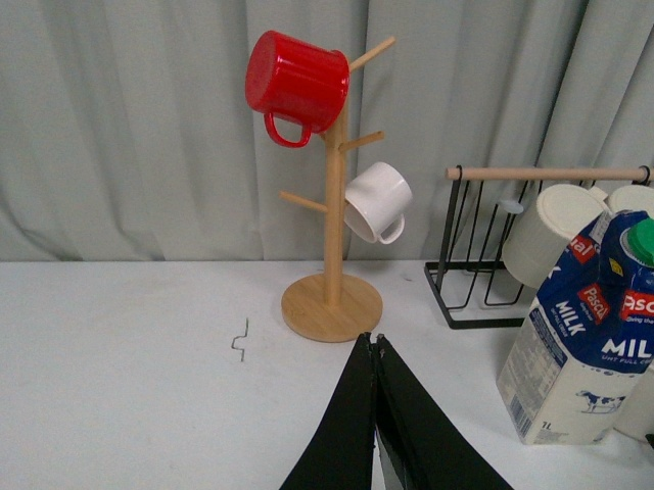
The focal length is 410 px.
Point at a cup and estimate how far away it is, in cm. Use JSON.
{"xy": [378, 196], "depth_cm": 44.2}
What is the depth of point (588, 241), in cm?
32.8
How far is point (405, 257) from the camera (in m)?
0.62
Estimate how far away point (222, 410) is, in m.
0.39
